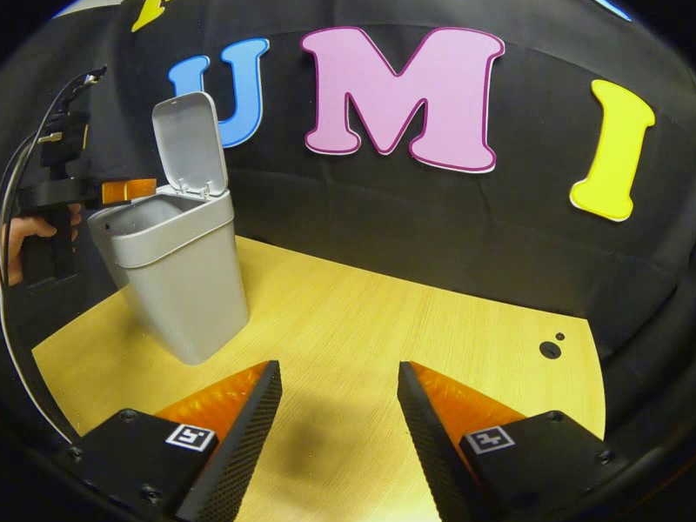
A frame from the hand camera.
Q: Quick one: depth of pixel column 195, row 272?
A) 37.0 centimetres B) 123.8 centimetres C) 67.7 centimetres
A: A)
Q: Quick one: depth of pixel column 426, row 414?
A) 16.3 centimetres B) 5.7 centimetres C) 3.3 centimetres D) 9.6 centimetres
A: D)
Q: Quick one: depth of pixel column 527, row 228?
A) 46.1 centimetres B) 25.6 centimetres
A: A)
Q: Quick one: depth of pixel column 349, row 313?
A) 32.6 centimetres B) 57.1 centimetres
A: B)
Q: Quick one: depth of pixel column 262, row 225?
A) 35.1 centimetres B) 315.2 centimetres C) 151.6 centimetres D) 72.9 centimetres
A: D)
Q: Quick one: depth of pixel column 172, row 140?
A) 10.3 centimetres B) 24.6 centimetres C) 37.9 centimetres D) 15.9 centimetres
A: C)
